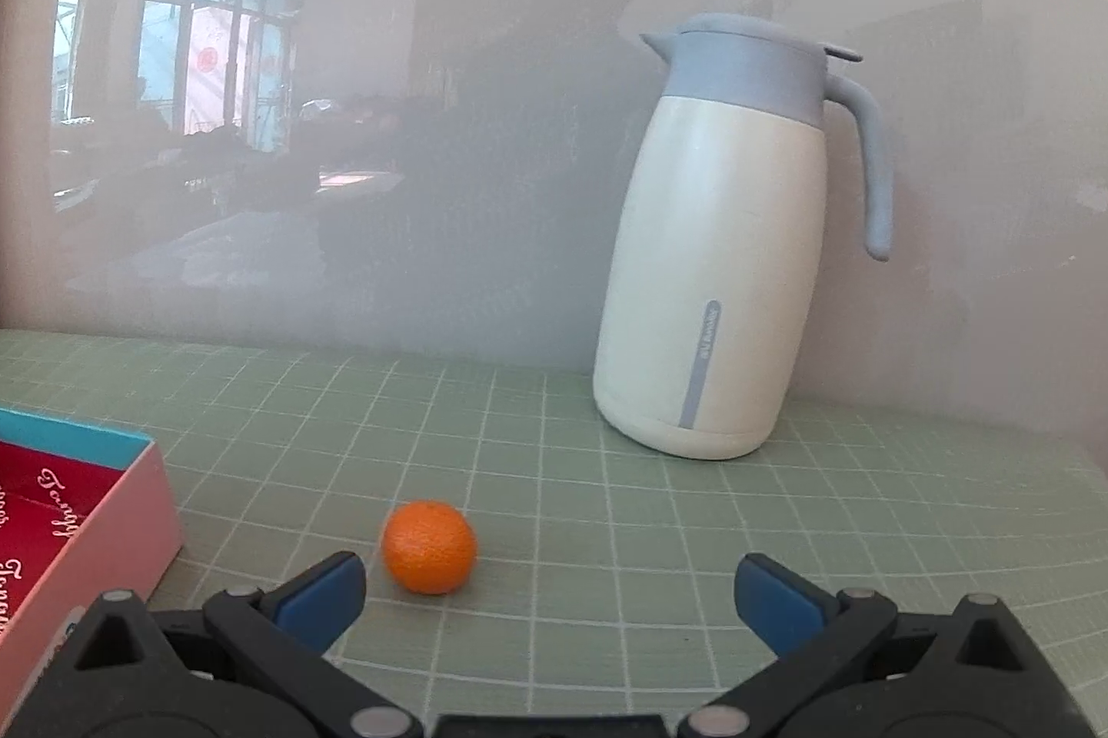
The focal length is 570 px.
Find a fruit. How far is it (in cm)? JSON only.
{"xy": [426, 540], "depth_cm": 21.9}
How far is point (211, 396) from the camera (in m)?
0.343
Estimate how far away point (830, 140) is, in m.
0.360
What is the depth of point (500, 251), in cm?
41.6
